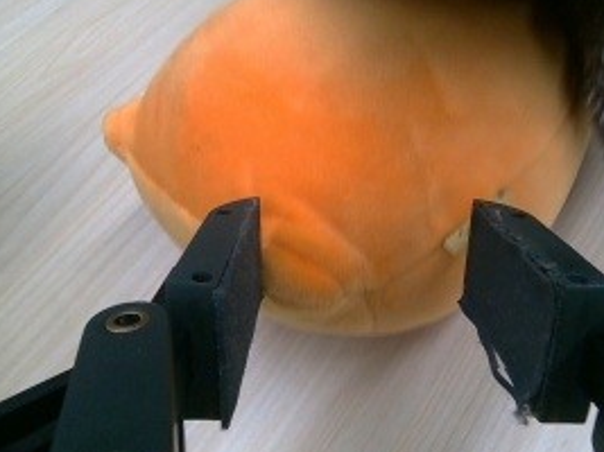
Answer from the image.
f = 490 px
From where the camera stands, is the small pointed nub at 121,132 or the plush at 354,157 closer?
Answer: plush
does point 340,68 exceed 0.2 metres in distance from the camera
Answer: No.
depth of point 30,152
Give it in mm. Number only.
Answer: 259
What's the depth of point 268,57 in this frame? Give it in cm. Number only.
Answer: 14
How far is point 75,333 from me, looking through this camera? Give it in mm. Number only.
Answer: 199
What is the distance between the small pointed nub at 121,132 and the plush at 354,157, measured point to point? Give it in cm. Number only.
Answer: 9
